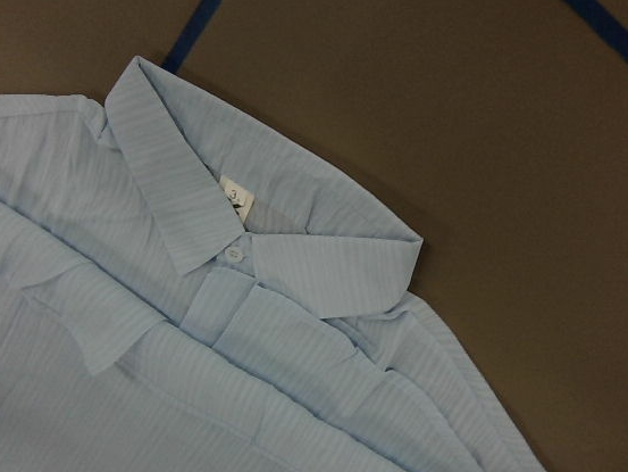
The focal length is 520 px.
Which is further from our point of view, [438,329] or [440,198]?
[438,329]

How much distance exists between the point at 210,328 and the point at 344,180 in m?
0.14

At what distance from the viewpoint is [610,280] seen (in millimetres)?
277

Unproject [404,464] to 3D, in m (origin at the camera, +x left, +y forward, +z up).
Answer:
(-0.060, 0.348, -0.152)

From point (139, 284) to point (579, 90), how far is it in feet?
0.97

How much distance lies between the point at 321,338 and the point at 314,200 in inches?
3.54

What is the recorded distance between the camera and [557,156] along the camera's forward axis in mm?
267

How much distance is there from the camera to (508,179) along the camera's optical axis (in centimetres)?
27.7

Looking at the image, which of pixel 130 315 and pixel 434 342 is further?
pixel 130 315

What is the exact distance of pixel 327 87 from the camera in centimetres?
29.1

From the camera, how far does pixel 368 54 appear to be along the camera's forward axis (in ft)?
0.92

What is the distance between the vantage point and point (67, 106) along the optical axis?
0.34 metres

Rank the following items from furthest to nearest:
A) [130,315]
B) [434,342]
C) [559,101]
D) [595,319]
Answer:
[130,315], [434,342], [595,319], [559,101]

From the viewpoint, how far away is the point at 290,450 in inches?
14.65

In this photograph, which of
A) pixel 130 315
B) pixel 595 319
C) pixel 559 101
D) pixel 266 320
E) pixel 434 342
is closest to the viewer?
pixel 559 101

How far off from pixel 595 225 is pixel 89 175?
1.005ft

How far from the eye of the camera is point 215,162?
0.32 m

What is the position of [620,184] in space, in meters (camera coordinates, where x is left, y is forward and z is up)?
(-0.156, 0.262, 0.026)

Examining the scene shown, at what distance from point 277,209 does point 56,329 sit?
208 millimetres

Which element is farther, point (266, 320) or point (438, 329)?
point (266, 320)

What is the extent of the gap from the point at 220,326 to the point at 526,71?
0.800ft

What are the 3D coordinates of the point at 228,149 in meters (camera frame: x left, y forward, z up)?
(0.051, 0.318, 0.052)

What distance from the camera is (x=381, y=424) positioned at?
0.34 meters
